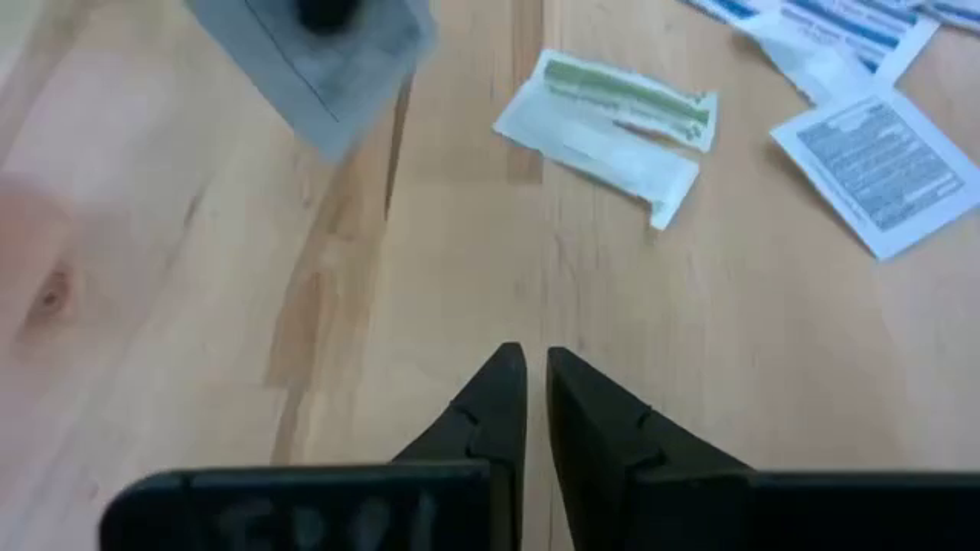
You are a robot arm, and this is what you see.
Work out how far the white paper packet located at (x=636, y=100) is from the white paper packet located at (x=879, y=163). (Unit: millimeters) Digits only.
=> 74
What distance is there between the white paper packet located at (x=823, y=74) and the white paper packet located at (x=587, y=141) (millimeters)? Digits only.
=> 86
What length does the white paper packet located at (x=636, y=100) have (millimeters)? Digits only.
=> 61
